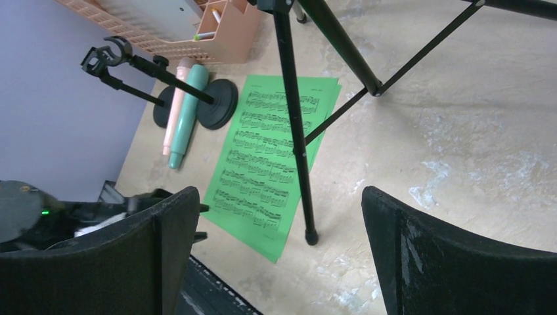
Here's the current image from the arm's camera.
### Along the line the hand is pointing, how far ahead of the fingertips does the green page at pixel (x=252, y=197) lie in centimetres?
Moving straight along its axis, the tool tip reaches the level of the green page at pixel (x=252, y=197) after 18.1 centimetres.

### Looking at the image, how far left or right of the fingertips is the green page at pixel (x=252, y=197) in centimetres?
Measured sideways from the fingers, the position of the green page at pixel (x=252, y=197) is 5.3 centimetres to the left.

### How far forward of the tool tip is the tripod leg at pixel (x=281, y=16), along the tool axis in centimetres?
Ignoring sideways offset, the tripod leg at pixel (x=281, y=16) is ahead of the fingertips along the gripper's axis by 14.8 centimetres.

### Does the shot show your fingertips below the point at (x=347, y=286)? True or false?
False.

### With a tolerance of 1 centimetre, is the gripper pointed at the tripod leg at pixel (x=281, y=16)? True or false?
False.

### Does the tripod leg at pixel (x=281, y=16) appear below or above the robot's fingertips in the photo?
In the photo, the tripod leg at pixel (x=281, y=16) is above the robot's fingertips.

